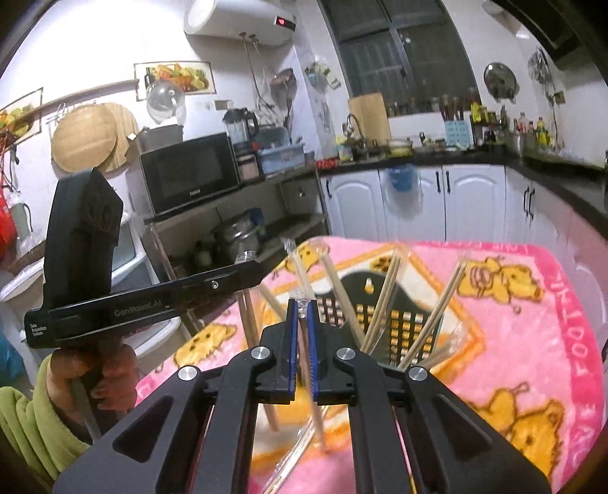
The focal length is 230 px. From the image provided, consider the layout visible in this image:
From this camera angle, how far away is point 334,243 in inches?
28.91

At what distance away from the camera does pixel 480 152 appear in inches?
40.94

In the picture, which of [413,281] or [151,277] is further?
[151,277]

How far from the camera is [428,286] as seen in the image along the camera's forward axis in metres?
0.425

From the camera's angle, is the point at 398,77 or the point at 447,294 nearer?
the point at 447,294

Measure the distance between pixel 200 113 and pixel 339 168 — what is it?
0.991 meters

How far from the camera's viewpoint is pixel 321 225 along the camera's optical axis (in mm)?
1704

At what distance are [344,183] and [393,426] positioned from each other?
156.9 cm

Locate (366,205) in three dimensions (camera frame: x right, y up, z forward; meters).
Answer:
(0.429, 0.293, 1.496)

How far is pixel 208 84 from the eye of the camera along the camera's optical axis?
3.879 feet

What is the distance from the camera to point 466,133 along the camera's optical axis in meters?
1.256

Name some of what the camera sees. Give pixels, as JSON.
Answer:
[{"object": "green sleeve", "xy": [34, 422]}]

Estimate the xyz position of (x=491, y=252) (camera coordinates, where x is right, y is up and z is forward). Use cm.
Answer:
(48.5, -0.7, 44.8)

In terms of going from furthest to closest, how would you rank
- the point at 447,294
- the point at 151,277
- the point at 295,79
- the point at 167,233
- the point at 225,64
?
the point at 295,79
the point at 225,64
the point at 167,233
the point at 151,277
the point at 447,294

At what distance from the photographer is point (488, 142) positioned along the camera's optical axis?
43.68 inches

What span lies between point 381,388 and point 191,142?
0.986m

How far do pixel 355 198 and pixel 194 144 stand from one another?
1.075 m

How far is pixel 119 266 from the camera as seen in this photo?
67.6 centimetres
